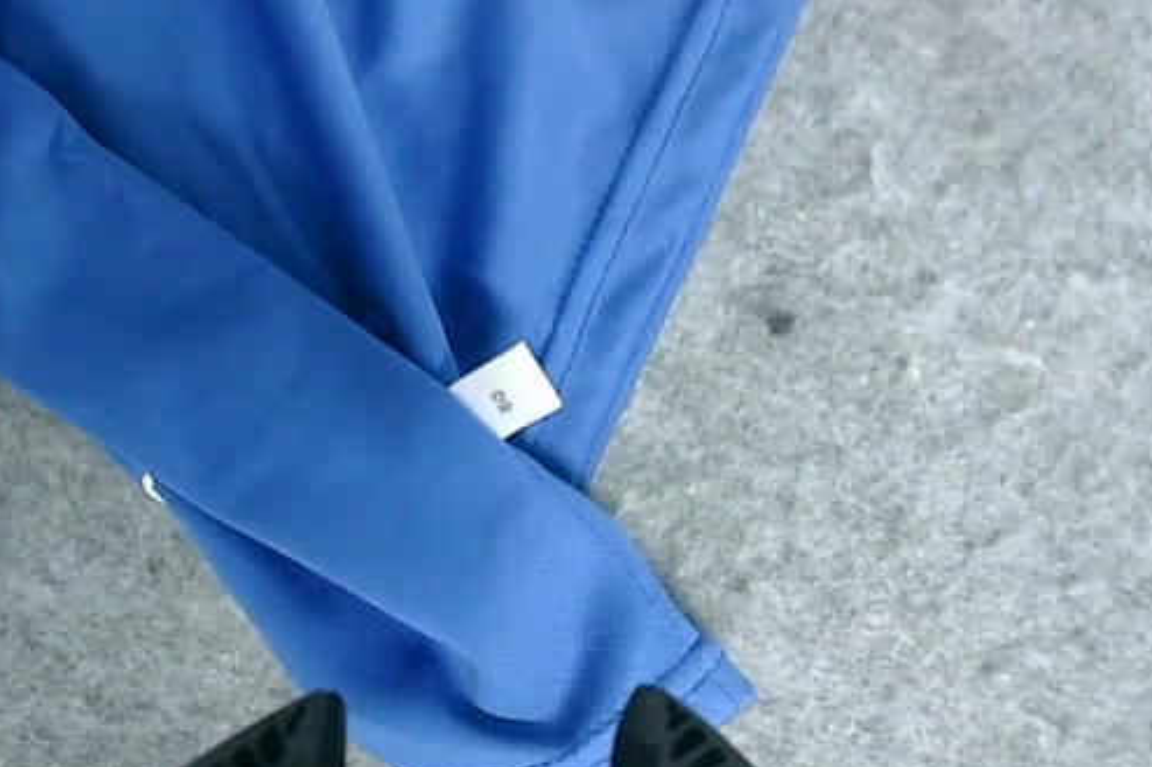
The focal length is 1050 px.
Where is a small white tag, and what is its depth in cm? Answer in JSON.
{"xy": [509, 392], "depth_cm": 21.7}
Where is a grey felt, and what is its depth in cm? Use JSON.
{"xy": [908, 458], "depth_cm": 22.9}
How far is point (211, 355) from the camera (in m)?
0.211
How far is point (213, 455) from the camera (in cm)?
21.1
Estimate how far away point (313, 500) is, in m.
0.210
